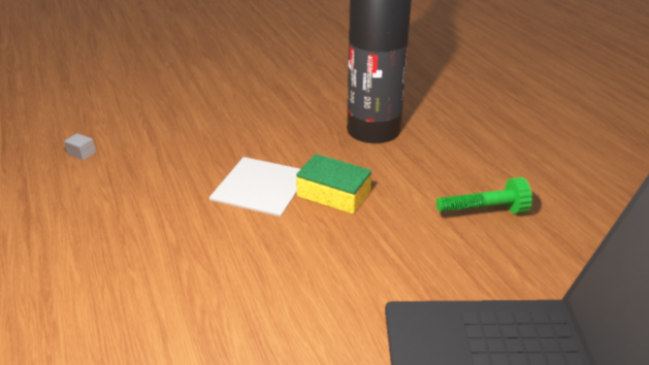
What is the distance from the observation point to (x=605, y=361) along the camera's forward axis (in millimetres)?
607

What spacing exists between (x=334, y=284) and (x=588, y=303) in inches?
10.99

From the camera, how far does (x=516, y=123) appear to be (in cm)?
103.7

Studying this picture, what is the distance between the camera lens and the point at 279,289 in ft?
2.405

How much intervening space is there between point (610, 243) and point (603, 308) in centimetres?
6.6

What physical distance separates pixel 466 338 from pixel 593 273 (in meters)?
0.150

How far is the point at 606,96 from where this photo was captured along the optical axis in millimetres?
1111

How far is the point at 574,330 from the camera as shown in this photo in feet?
2.184

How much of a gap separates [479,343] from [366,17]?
18.38 inches

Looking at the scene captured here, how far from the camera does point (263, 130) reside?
102.1 cm

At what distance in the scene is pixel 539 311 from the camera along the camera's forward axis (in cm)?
68.7

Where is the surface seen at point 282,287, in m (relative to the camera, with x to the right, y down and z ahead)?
(-0.050, 0.124, 0.736)

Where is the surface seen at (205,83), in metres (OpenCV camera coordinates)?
(-0.218, -0.183, 1.156)

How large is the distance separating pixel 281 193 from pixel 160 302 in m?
0.239

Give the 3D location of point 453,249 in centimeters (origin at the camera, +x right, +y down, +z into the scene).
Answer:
(16.3, 8.4, 78.8)

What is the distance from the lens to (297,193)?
87.2 cm

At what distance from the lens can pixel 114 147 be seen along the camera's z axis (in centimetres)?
97.9
